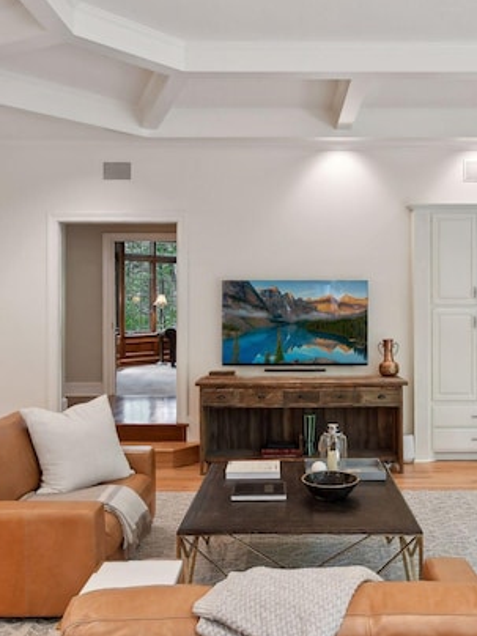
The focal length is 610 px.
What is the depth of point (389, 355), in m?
5.379
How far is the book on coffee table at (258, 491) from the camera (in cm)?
308.8
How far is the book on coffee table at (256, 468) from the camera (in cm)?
350.0
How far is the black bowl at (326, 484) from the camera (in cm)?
301.2
